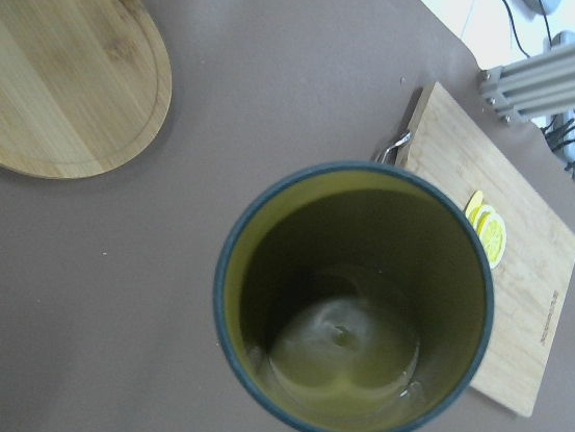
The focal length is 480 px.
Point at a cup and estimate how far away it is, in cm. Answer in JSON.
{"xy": [355, 302], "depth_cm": 19.7}
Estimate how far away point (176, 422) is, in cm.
33.9
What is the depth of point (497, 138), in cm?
56.0
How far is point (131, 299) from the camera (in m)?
0.322
